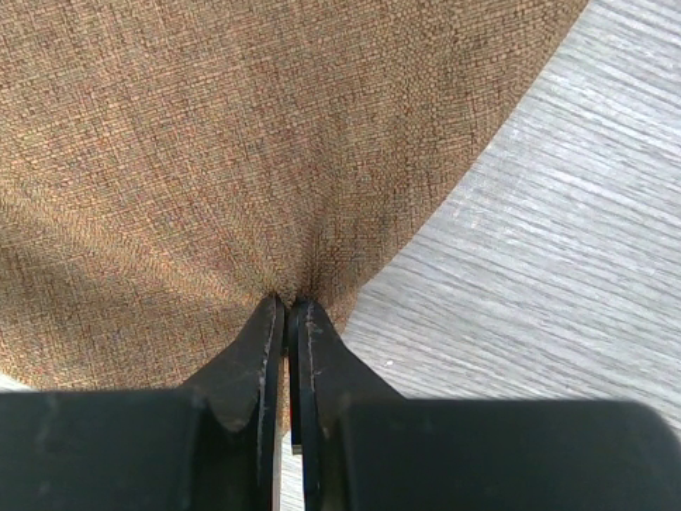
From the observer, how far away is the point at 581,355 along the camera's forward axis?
168 millimetres

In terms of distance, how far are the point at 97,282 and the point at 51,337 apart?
0.076 feet

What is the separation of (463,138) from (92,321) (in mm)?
112

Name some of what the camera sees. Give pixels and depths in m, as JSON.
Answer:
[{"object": "napkin", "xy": [161, 96], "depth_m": 0.127}]

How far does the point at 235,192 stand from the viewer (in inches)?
5.31

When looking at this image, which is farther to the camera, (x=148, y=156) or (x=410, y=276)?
(x=410, y=276)

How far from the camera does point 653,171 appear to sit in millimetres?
144

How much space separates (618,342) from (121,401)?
0.534 ft

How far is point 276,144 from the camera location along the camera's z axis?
13.1cm

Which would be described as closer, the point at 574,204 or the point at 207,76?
the point at 207,76

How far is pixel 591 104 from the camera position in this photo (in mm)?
137

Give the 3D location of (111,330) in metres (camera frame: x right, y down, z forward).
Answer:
(-0.066, 0.021, 0.154)

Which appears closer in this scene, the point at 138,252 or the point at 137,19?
the point at 137,19

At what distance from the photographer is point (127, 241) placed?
141 mm

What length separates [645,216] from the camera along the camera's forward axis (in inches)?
5.87

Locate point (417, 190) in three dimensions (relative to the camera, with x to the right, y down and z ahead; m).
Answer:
(0.019, -0.016, 0.139)

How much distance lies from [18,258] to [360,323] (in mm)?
99

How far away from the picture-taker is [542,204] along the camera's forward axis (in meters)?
0.149
